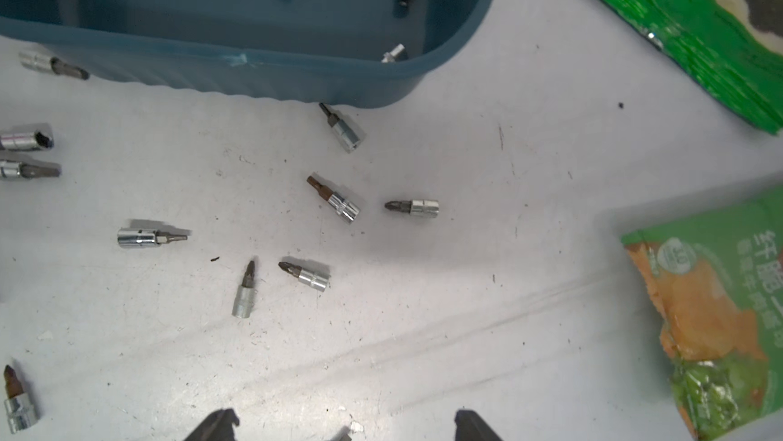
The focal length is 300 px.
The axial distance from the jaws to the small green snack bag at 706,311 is 8.6 centimetres.
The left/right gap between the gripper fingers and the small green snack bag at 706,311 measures 21.3 centimetres right.
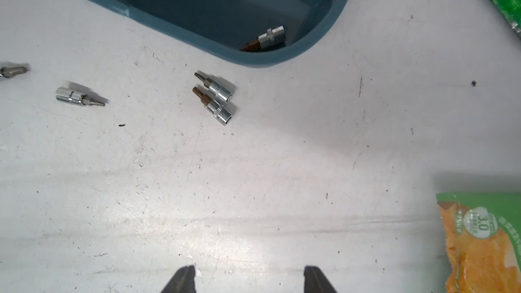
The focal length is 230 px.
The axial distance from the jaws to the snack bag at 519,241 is 5.9 centimetres.
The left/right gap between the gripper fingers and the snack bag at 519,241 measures 18.8 centimetres right.
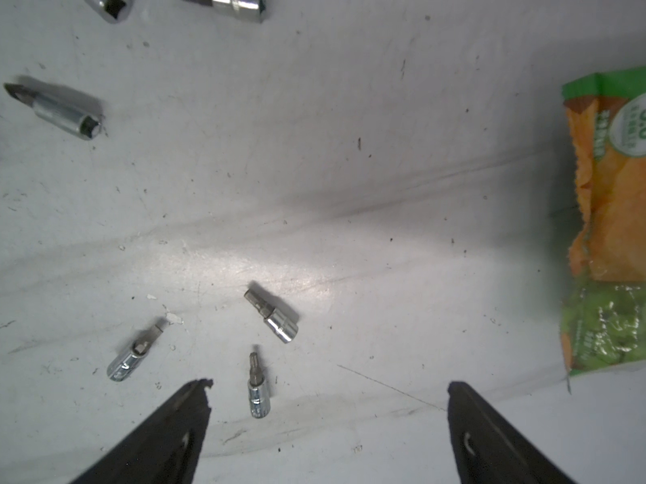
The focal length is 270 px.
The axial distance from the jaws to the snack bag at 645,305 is 2.9 centimetres.
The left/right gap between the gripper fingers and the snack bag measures 13.2 centimetres right.
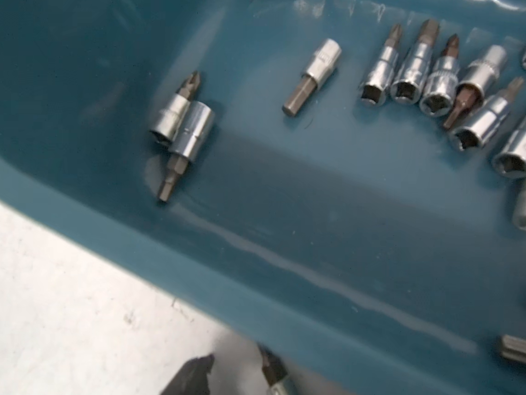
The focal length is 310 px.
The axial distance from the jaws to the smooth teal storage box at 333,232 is 3.2 centimetres.
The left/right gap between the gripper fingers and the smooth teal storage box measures 1.5 centimetres right.
